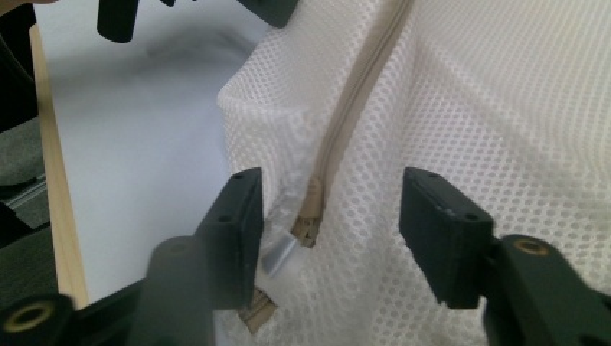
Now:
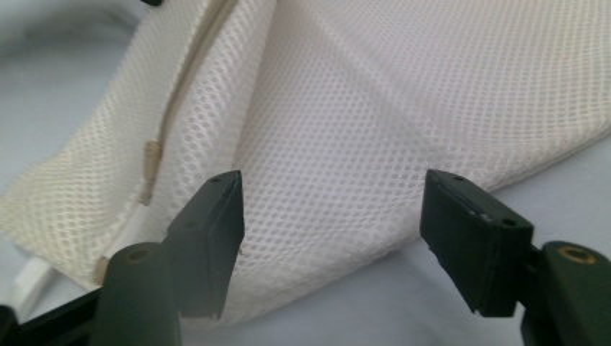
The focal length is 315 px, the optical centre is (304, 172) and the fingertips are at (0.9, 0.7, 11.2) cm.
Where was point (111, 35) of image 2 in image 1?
[226, 56]
